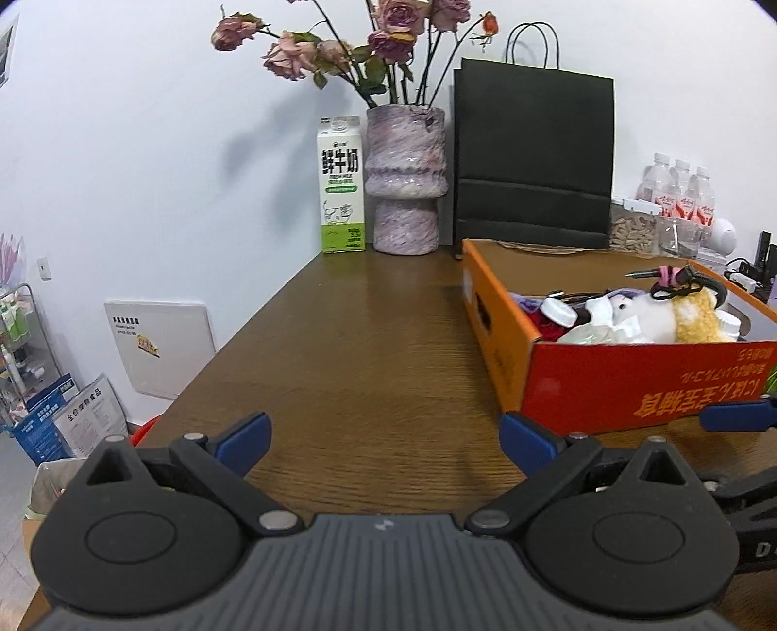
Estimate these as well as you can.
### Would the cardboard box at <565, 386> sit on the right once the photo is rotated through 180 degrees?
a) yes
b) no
b

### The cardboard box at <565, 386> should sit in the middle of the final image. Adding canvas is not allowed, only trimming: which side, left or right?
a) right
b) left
b

